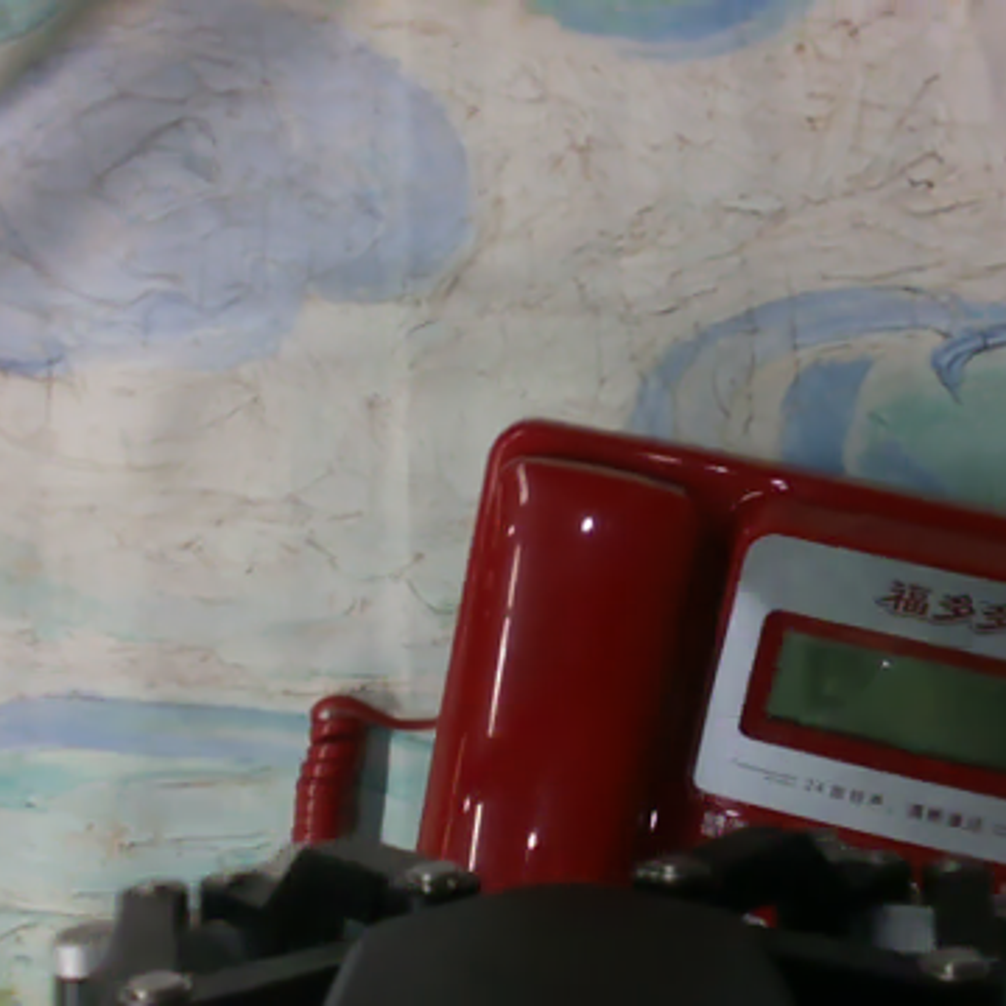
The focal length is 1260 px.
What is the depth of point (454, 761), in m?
0.306
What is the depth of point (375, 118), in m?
0.343
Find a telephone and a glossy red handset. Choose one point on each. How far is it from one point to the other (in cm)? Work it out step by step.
Telephone: at (772, 644), depth ≈ 28.3 cm
Glossy red handset: at (565, 646), depth ≈ 29.9 cm
Difference in the image plane ≈ 4.7 cm
Depth difference = 29.9 − 28.3 = 1.6 cm
Straight-line distance = √(difference in the image plane² + depth difference²) = √(4.7² + 1.6²) = 5.0 cm
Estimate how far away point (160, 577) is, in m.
0.353
